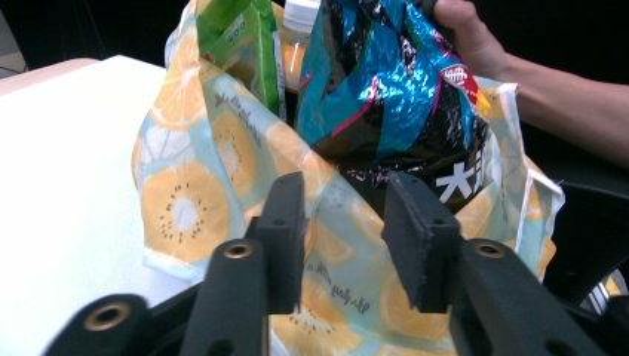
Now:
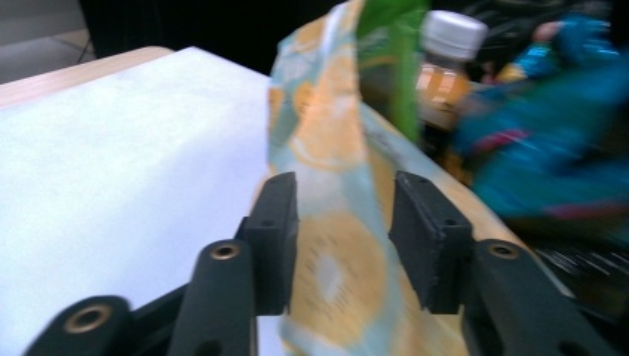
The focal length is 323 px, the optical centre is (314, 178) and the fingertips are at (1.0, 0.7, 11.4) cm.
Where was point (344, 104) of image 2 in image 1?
[191, 75]
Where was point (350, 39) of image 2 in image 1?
[194, 20]
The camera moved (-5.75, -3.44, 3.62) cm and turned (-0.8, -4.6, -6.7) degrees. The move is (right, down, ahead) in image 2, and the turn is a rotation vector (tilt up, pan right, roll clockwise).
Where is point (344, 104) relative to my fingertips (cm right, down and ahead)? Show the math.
Match in image 1: (191, 75)
Lens distortion: small
With the camera's turn undone = (191, 75) rotated by (0.8, 4.6, 6.7) degrees = (232, 61)
Shift in x = 232 - 344 = -112 px
Pixels from centre = 232 - 314 = -82 px
Depth = (focal length * move right - pixels from centre * move ahead) / shift = (323 * (-5.75) - (-82) * 3.62) / (-112) = (-1857.25 - (-296.84)) / (-112) = -1560.41 / (-112) = 13.9 cm
Right of the camera = (x - centre x) * depth / focal length = (344 - 314) * 13.9 / 323 = 1.3 cm
Down from the camera = (y - centre y) * depth / focal length = (104 - 178) * 13.9 / 323 = -3.2 cm
Offset = (right, down, depth) - fingertips = (1.3, -3.2, 13.9) - (1.0, 0.7, 11.4) = (0.3, -3.9, 2.5) cm
Would closing now pinch that exact spot? no
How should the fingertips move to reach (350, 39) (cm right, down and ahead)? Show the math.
Match in image 1: (194, 20)
Lens distortion: small
With the camera's turn undone = (194, 20) rotated by (0.8, 4.6, 6.7) degrees = (241, 7)
Shift in x = 241 - 350 = -109 px
Pixels from centre = 241 - 314 = -73 px
Depth = (focal length * move right - pixels from centre * move ahead) / shift = (323 * (-5.75) - (-73) * 3.62) / (-109) = (-1857.25 - (-264.26)) / (-109) = -1592.99 / (-109) = 14.6 cm
Right of the camera = (x - centre x) * depth / focal length = (350 - 314) * 14.6 / 323 = 1.6 cm
Down from the camera = (y - centre y) * depth / focal length = (39 - 178) * 14.6 / 323 = -6.3 cm
Offset = (right, down, depth) - fingertips = (1.6, -6.3, 14.6) - (1.0, 0.7, 11.4) = (0.6, -7.0, 3.2) cm
Would closing now pinch that exact spot? no
